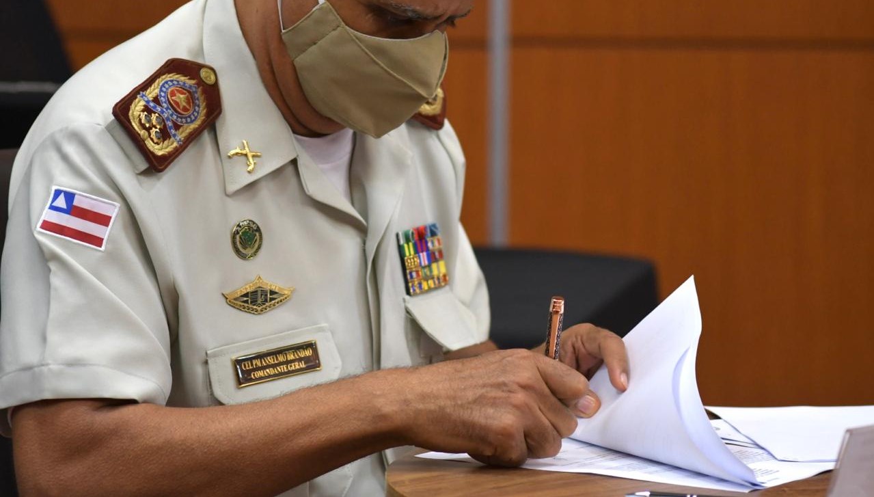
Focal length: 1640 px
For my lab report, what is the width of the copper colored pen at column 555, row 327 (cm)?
1 cm
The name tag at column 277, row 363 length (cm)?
8 cm
